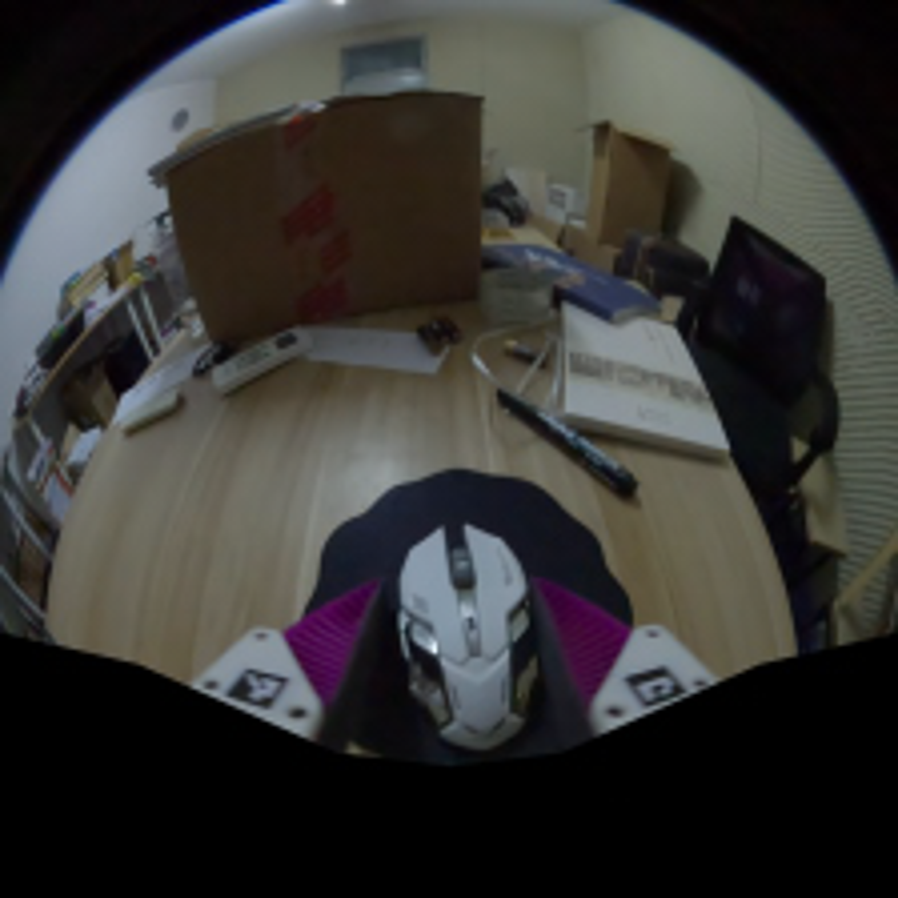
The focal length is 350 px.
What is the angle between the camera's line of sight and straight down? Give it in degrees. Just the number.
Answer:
42
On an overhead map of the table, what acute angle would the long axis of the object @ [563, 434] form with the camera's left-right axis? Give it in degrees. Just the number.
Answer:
51
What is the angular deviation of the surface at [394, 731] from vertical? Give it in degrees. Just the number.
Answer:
87
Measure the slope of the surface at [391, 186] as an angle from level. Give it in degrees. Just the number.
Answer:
90
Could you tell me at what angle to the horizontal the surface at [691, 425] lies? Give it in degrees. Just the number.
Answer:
2
